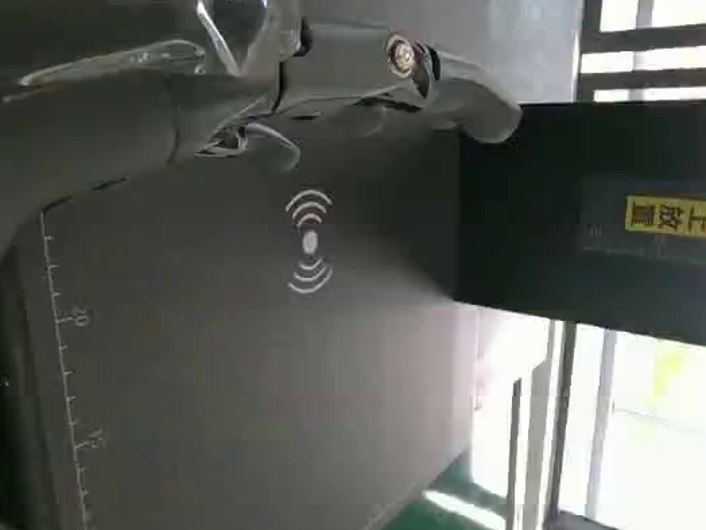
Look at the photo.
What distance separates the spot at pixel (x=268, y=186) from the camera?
I'd estimate 26.9 cm.
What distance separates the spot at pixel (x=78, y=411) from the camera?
I'd estimate 19.7 cm.
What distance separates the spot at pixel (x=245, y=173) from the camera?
I'd estimate 25.7 cm.
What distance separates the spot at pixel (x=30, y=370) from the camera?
I'd estimate 18.4 cm.
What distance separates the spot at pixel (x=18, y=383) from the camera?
I'd estimate 18.1 cm.
